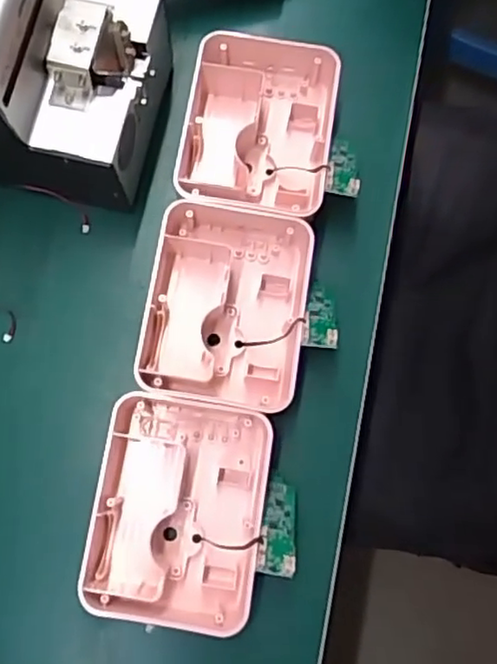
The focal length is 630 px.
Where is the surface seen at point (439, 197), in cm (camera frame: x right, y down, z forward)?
(16.4, -11.6, 54.3)

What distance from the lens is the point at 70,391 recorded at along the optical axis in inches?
17.35

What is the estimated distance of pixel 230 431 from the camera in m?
0.419

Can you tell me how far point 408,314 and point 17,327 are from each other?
33.0 cm

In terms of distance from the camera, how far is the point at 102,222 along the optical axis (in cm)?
44.5

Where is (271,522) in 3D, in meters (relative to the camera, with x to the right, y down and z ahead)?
(0.013, 0.116, 0.389)

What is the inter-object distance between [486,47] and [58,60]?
939mm

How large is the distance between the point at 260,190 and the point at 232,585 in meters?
0.259

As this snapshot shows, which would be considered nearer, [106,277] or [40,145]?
[40,145]

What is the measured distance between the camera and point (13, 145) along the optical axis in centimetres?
36.4

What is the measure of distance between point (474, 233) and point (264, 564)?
0.332 m

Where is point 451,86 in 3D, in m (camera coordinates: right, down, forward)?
(0.377, -0.457, 1.165)

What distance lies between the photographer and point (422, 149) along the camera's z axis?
0.554 m

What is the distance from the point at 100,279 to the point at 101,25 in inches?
6.62

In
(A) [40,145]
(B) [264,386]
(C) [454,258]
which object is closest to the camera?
(A) [40,145]

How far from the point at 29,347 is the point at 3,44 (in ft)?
0.656

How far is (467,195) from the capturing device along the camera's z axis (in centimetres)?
54.7

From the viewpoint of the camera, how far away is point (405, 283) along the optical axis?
55.3 cm

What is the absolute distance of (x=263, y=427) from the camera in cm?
39.1

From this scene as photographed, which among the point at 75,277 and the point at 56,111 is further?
the point at 75,277

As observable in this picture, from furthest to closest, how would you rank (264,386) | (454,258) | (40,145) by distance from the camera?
(454,258) → (264,386) → (40,145)

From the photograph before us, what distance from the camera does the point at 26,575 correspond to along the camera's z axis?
412mm
